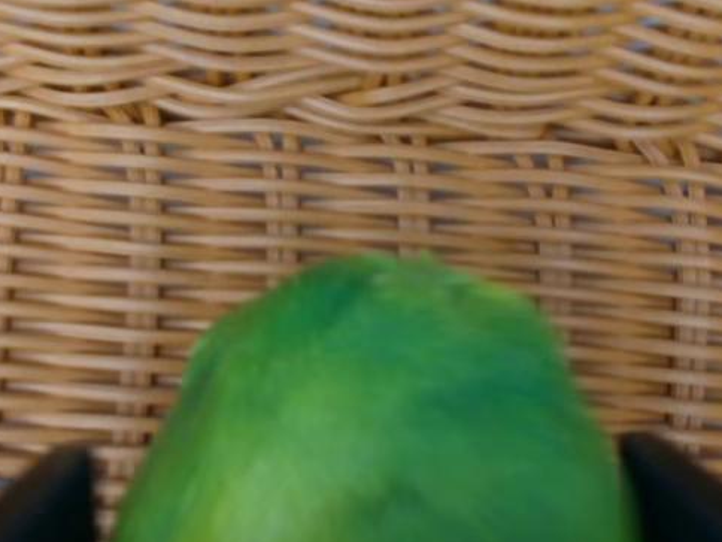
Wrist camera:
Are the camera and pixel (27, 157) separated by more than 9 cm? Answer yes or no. yes
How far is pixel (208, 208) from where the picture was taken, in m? about 0.179 m
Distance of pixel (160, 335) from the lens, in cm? about 17.7 cm
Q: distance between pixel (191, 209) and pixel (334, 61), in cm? about 4.1 cm
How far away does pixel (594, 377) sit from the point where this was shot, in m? about 0.185 m
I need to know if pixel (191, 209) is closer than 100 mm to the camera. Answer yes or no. no
